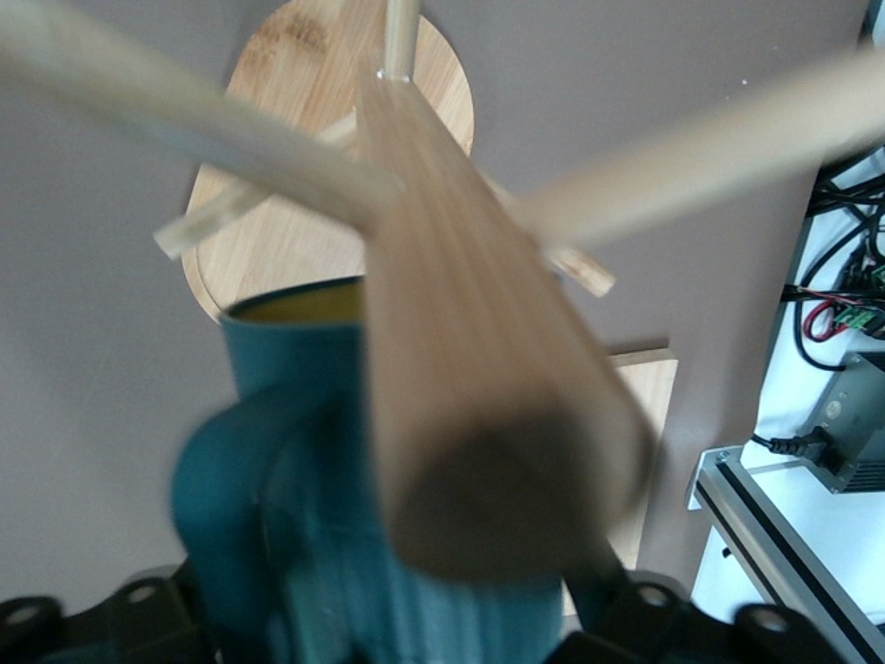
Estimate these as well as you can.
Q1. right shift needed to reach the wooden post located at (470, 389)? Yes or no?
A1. Yes.

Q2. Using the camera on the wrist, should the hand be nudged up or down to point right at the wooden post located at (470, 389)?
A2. Up.

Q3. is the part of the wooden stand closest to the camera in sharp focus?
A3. no, the nearest end of the wood is quite blurry.

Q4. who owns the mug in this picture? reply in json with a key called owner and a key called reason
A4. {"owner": null, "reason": "can't tell who owns it from a photo"}

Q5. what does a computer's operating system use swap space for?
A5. extra memory when ram runs low

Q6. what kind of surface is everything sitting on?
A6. it's a plain, flat, greyish-brown surface.

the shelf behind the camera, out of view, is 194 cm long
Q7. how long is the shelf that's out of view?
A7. 194 cm

